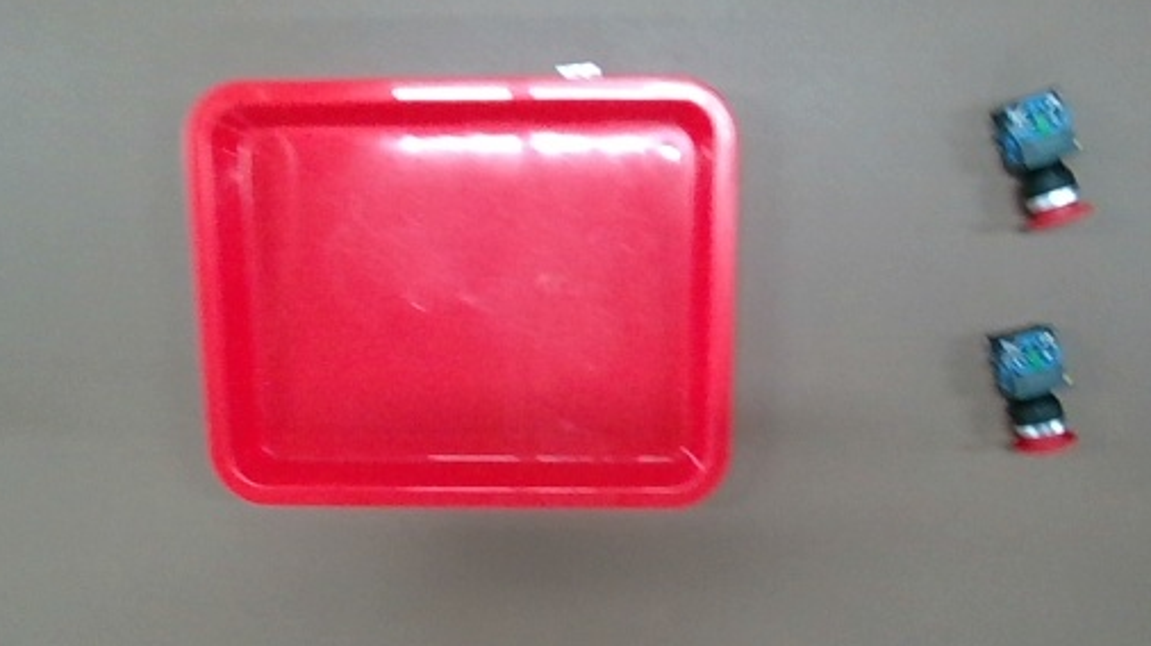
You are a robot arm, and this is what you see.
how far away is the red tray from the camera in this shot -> 568 mm
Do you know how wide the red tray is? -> 328 mm
